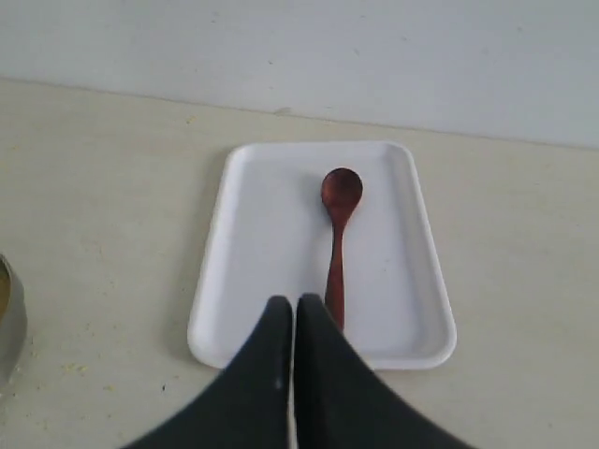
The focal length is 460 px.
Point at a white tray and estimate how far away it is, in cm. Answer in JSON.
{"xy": [262, 261], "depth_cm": 40.9}
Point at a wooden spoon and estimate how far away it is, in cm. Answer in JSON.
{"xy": [336, 253], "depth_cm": 40.3}
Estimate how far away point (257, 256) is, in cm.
41.4
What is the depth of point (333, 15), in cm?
46.4
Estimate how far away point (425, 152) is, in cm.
51.6
